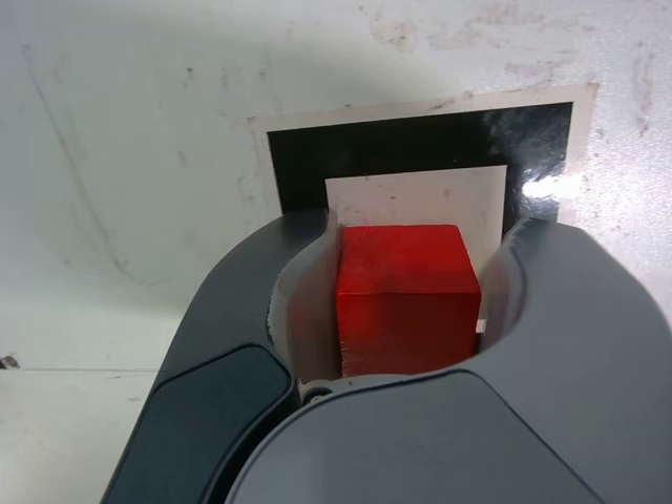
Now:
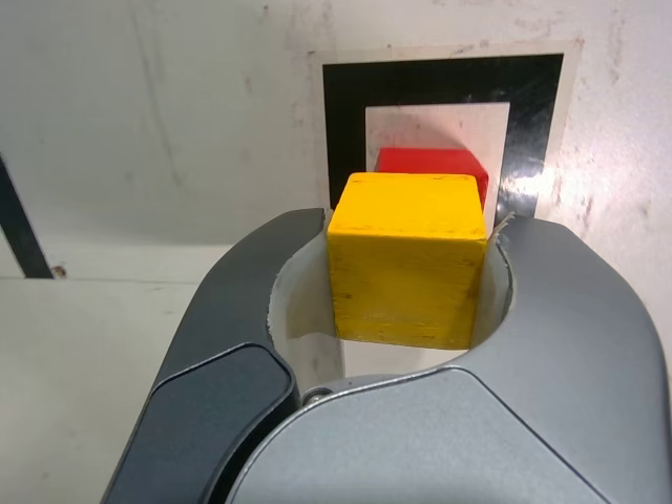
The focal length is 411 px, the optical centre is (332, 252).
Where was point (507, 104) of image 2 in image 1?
[503, 167]
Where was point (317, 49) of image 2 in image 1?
[258, 115]
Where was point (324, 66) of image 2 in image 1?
[270, 134]
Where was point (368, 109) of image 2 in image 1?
[328, 181]
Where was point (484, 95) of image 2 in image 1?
[473, 157]
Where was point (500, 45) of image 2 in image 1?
[488, 96]
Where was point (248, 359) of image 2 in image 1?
on the gripper
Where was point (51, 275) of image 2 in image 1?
[3, 365]
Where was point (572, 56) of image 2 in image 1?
[584, 104]
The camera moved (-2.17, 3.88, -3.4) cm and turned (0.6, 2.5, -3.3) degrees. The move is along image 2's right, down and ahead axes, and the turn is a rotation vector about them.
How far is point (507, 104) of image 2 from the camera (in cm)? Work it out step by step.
Match in image 1: (503, 167)
Lens distortion: small
Without the rotation = (503, 167) rotated by (-0.6, -2.5, 3.3) degrees = (486, 182)
Shift in y = 182 - 104 = 78 px
Pixels from centre = 182 - 252 = -70 px
Depth = (focal length × move down - pixels from centre × move ahead) / shift = (411 × 3.88 - (-70) × (-3.4)) / 78 = (1594.68 - 238) / 78 = 1356.68 / 78 = 17.4 cm
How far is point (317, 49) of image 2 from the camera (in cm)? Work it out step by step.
Match in image 1: (258, 115)
Lens distortion: small
Without the rotation = (258, 115) rotated by (-0.6, -2.5, 3.3) degrees = (248, 114)
Shift in x = 248 - 317 = -69 px
Pixels from centre = 248 - 332 = -84 px
Depth = (focal length × move right - pixels from centre × move ahead) / shift = (411 × (-2.17) - (-84) × (-3.4)) / (-69) = (-891.87 - 285.6) / (-69) = -1177.47 / (-69) = 17.1 cm
